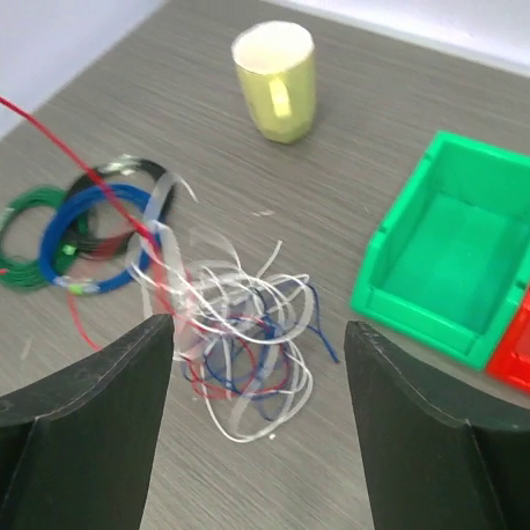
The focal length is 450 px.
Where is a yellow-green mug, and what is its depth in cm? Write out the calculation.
Location: (272, 52)
Edge pixels: (243, 91), (314, 73)
Size in pixels = sqrt((314 - 243)^2 + (91 - 73)^2) = 73 px
True size ≈ 7.7 cm
Distance = focal length * true size / size in pixels = 450 * 7.7 / 73 = 47.5 cm
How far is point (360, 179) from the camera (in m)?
0.51
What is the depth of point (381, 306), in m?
0.39
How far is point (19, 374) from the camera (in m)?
0.46
